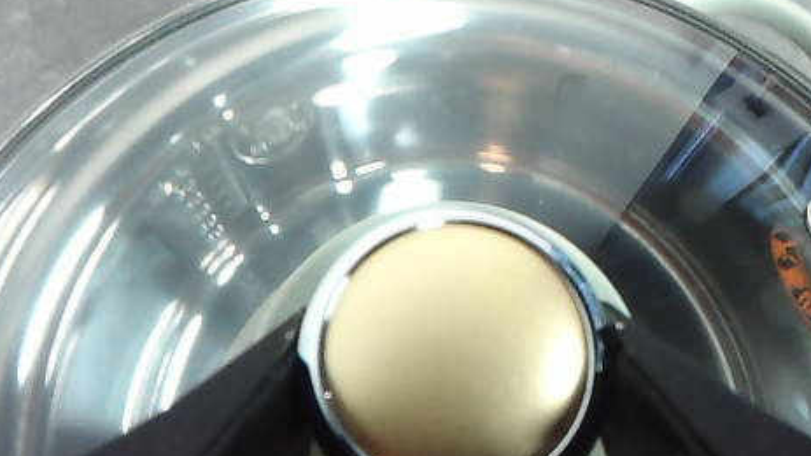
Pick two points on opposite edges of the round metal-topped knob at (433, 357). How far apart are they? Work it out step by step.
Physical span ≈ 3.6 cm
Opposite edges: (321, 357), (591, 357)
Span in pixels = 591 − 321 = 270 px
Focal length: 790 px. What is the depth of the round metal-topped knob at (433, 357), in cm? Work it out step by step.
Depth = focal length × physical span / span in pixels = 790 × 3.6 / 270 = 10.5 cm
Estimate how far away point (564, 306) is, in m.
0.108
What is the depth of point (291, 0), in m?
0.214
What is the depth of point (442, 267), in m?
0.109
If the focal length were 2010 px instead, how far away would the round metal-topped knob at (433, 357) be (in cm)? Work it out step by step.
Depth = focal length × physical span / span in pixels = 2010 × 3.6 / 270 = 26.8 cm
